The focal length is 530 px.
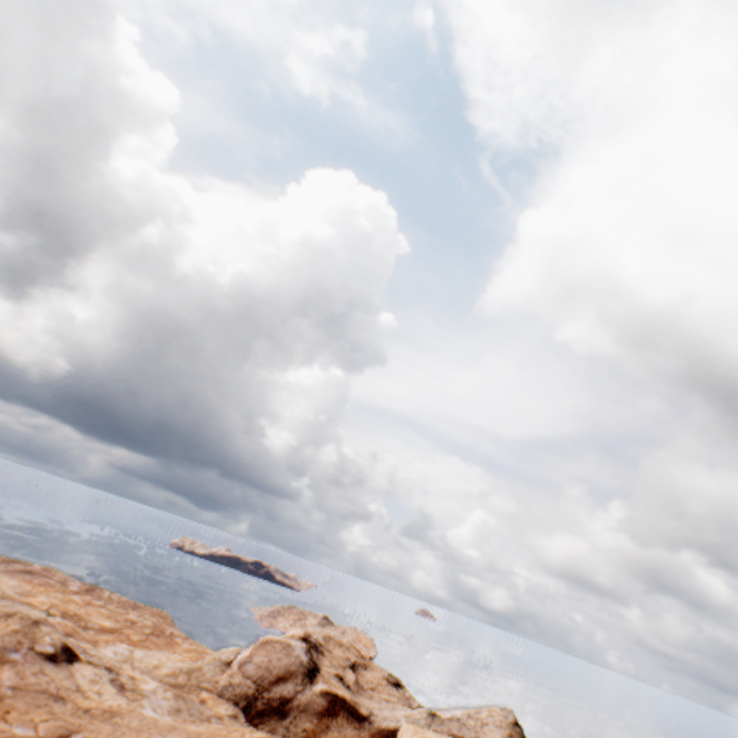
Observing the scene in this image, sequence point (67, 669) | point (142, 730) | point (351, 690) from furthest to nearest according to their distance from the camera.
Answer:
point (351, 690) > point (67, 669) > point (142, 730)

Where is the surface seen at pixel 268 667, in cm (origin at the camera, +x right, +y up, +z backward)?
(-749, -2317, -4177)

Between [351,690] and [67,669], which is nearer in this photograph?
[67,669]

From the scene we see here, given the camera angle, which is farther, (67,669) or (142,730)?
(67,669)

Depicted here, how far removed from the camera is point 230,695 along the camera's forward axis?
4032cm

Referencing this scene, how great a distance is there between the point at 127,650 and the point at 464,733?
87.6 ft

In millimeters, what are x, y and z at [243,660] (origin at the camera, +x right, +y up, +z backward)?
(-9597, -23101, -42730)

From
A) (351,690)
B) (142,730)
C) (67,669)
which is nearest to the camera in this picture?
(142,730)

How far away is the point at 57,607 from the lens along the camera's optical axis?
4501cm

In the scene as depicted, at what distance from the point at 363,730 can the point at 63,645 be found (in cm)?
2111

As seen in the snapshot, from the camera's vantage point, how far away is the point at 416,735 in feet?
111

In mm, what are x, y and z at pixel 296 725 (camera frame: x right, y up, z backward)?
(-4903, -25505, -38413)

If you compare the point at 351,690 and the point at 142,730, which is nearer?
the point at 142,730

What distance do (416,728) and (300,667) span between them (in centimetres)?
1083

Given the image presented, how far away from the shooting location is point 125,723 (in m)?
25.7

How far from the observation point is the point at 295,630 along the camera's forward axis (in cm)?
5040

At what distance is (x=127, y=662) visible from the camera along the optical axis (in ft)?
135

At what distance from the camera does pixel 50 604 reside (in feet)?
148

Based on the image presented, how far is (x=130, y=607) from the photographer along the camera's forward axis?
52080 mm

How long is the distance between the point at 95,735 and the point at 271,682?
19321 mm

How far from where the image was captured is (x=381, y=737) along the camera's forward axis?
123 ft

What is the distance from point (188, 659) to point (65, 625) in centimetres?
1028

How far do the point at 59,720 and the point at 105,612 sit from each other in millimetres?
27407
